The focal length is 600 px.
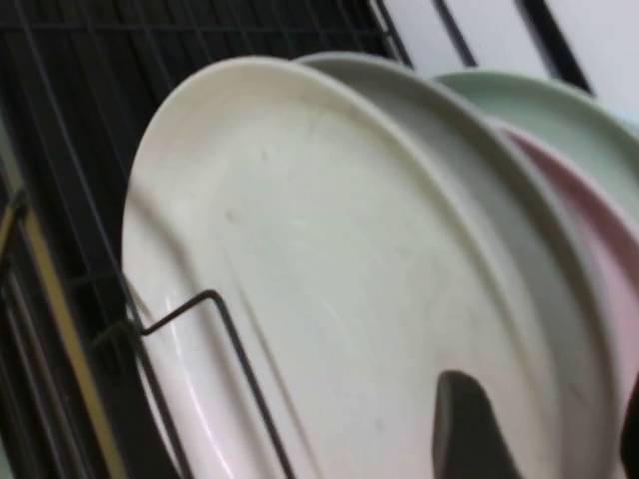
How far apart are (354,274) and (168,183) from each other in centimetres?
8.6

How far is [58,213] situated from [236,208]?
100 millimetres

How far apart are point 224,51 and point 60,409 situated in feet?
0.704

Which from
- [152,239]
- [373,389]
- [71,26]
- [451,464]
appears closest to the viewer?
[451,464]

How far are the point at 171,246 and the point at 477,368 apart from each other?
5.08 inches

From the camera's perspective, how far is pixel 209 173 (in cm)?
21.6

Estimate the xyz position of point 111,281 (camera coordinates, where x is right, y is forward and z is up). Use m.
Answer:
(-0.087, 0.264, -0.016)

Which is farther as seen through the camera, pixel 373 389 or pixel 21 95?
pixel 21 95

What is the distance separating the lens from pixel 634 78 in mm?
303

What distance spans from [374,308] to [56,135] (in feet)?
0.602

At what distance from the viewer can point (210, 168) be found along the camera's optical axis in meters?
0.215

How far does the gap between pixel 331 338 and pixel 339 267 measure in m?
0.023

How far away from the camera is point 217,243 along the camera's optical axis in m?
0.222

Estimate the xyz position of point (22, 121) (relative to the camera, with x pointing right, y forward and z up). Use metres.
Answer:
(-0.130, 0.273, 0.056)

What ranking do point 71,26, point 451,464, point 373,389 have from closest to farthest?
point 451,464, point 373,389, point 71,26

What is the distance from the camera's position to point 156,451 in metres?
0.247

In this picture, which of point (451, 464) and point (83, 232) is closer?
point (451, 464)

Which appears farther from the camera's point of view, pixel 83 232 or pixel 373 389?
pixel 83 232

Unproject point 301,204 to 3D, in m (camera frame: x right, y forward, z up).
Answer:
(-0.003, 0.191, 0.013)

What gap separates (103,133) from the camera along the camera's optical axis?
0.293 meters

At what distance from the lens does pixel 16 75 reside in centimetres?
27.9

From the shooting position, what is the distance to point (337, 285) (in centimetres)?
18.6

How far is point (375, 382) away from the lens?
0.588ft
